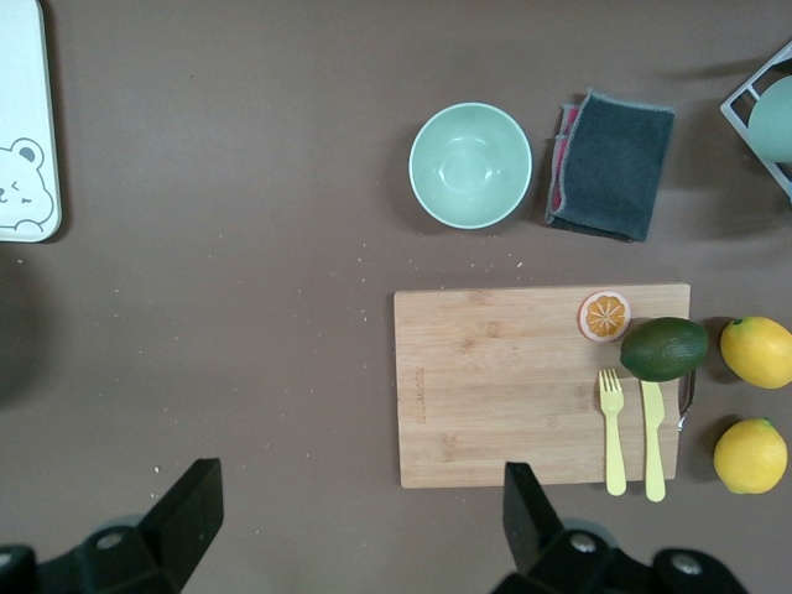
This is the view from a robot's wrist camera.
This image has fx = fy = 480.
### How far forward must the end effector still travel before its fingertips draw even with the orange slice?
363 mm.

### Which direction and how far sideways to align the fingertips with the orange slice?
239 mm right.

### How far ahead, along the approach direction, is the green bowl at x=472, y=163 from the gripper fingers?
357 mm.

### Does the green bowl appear on the right-hand side relative to the gripper? Answer yes or no.
Yes.

### The cutting board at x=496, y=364 sits on which side of the fingers, left or right?
Right.

